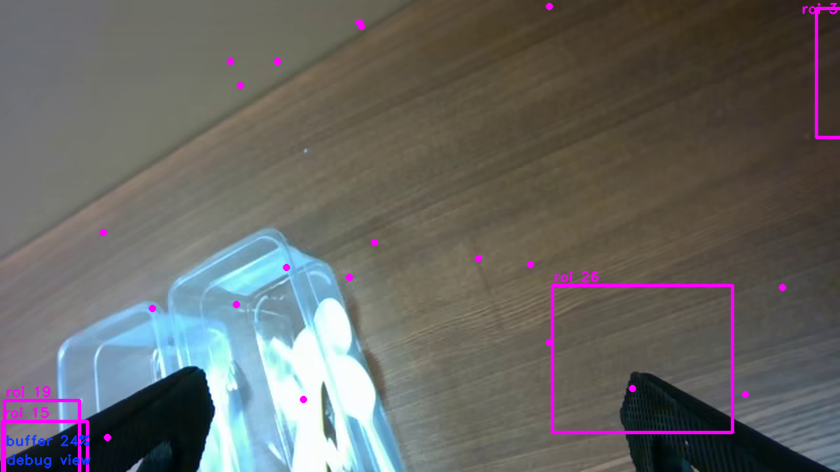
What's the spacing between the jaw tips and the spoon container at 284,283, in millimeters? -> roughly 395 mm
